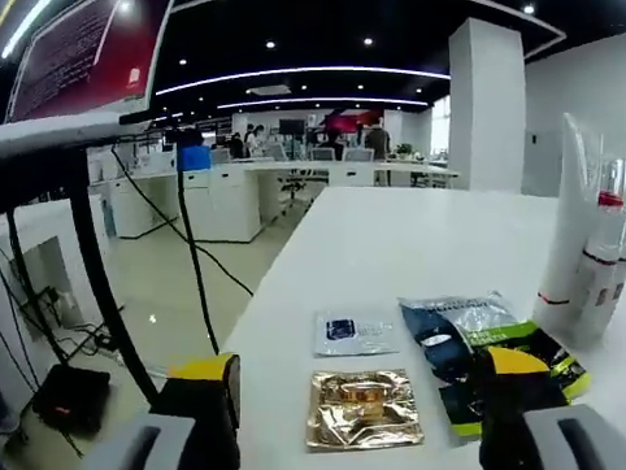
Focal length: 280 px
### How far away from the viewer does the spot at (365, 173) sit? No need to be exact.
Approximately 84 inches

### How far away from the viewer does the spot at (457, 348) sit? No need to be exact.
Approximately 7 inches

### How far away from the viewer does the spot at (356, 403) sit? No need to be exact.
Approximately 6 inches

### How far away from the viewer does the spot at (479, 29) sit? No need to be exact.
Approximately 67 inches

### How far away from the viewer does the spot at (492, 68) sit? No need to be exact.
Approximately 71 inches

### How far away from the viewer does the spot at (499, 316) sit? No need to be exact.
Approximately 8 inches

